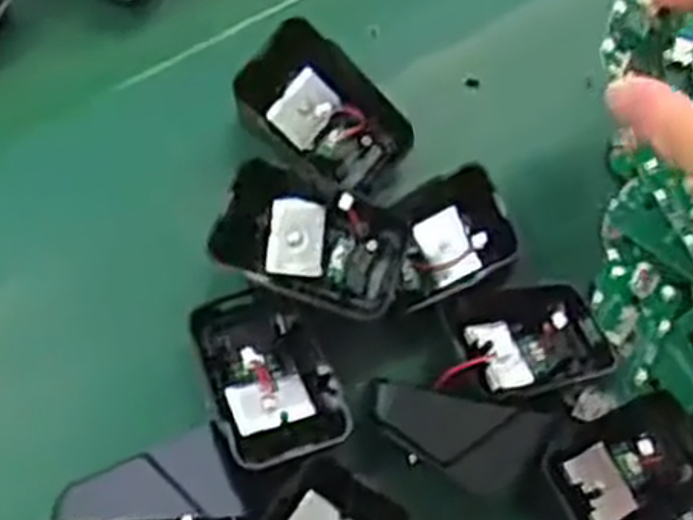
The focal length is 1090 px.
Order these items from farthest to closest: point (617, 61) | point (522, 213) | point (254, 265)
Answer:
point (522, 213) > point (254, 265) > point (617, 61)

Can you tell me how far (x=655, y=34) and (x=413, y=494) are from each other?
0.618 ft

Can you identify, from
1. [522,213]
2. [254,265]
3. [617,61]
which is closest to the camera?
[617,61]

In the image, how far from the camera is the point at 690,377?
43.2 cm

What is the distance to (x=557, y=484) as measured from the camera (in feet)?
1.25

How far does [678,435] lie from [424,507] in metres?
0.10

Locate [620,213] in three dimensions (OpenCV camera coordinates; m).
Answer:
(0.114, -0.019, 0.450)

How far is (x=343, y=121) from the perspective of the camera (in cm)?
43.5

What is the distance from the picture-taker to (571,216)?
449 millimetres

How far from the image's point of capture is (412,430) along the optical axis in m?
0.39

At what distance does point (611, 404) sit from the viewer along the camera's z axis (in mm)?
425

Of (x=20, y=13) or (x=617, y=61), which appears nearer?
(x=617, y=61)

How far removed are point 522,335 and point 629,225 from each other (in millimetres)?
68

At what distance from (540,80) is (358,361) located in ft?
0.47

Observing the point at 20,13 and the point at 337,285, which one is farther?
the point at 20,13

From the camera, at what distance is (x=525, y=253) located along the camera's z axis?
44.2 cm

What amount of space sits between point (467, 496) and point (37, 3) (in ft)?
0.89

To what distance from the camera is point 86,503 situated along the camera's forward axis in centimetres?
36.8

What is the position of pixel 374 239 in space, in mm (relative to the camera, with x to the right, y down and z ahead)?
(10, -8, 408)

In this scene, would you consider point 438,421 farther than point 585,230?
No

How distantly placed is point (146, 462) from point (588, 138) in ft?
0.74

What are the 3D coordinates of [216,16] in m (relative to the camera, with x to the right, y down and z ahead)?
(-0.057, -0.107, 0.479)

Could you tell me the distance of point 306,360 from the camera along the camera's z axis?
417mm
